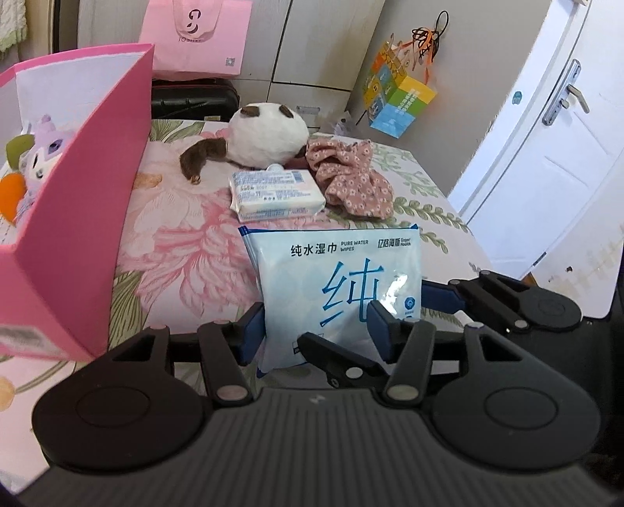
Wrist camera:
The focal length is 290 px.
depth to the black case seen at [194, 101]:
67.2 centimeters
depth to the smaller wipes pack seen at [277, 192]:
24.0 centimeters
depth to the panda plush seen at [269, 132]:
25.4 centimeters
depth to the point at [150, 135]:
28.4 centimeters
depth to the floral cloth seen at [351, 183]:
25.7 centimeters
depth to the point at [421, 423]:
5.0 centimeters
